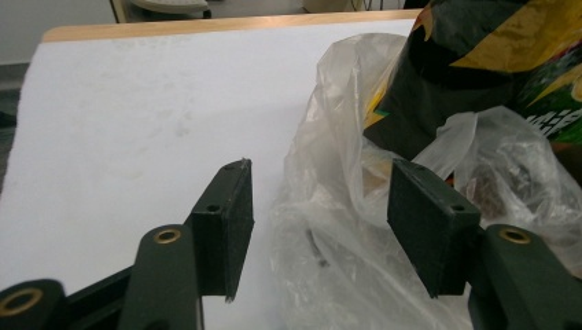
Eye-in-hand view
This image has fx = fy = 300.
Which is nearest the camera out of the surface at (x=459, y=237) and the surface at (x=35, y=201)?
the surface at (x=459, y=237)

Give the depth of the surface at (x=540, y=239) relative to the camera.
6.5 centimetres

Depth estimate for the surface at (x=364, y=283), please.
17.9 centimetres

